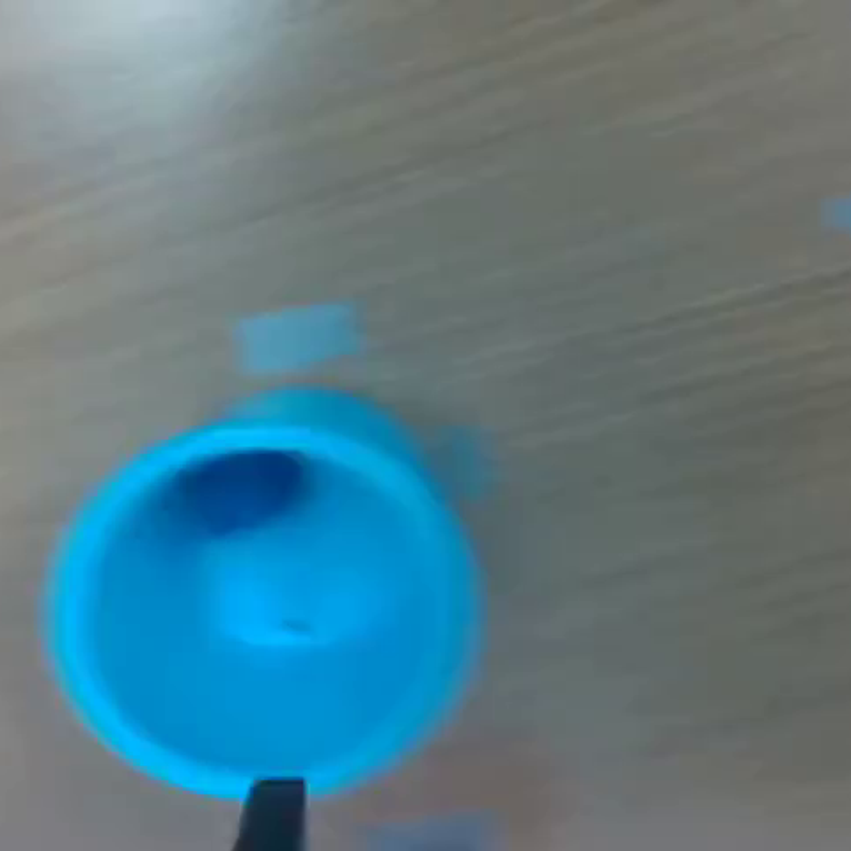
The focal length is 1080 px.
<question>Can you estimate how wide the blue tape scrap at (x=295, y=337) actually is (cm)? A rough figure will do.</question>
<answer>My estimate is 2 centimeters.</answer>
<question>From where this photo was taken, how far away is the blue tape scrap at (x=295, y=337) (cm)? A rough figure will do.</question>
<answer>Roughly 31 centimeters from the viewpoint.</answer>
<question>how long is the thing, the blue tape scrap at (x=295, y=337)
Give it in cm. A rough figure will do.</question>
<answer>4 centimeters end to end.</answer>
